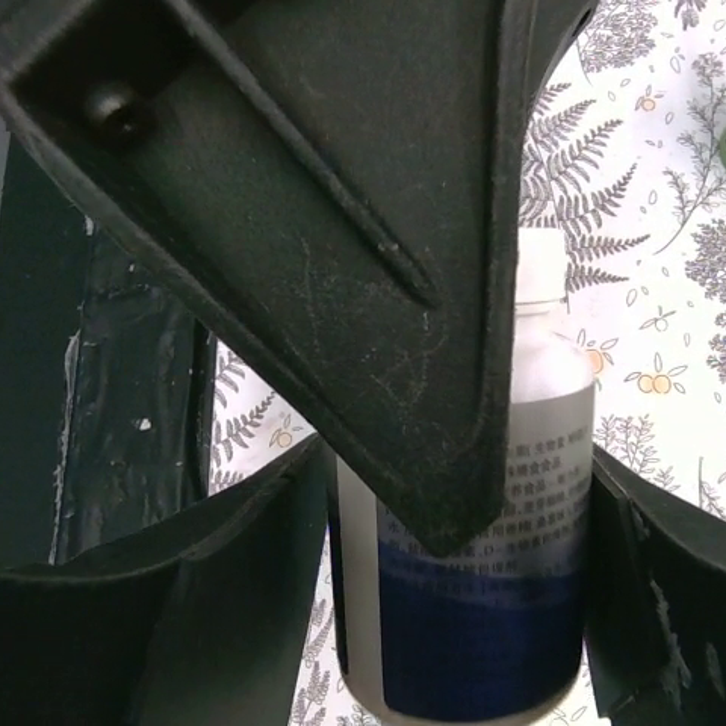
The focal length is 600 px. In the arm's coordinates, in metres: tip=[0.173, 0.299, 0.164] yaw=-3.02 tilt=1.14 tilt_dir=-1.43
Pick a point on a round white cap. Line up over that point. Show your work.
Round white cap: at (543, 260)
Where the gripper would land: (445, 446)
Offset right in the image ≈ 0.019 m
Offset up in the image ≈ 0.021 m
Image right, in the arm's axes = (cos(yaw), sin(yaw)) = (cos(-3.02), sin(-3.02)) = (-0.993, -0.121)
Image up, in the arm's axes = (-sin(yaw), cos(yaw)) = (0.121, -0.993)
Move = offset right × image right + offset up × image up = 0.019 × (-0.993, -0.121) + 0.021 × (0.121, -0.993) = (-0.016, -0.023) m
Target = tip + move = (0.173, 0.299) + (-0.016, -0.023) = (0.157, 0.276) m
Length of the move = √((-0.016)² + (-0.023)²) = 0.028 m
Lined up before moving (within 0.02 m)? 0.028 ≥ 0.02, so no
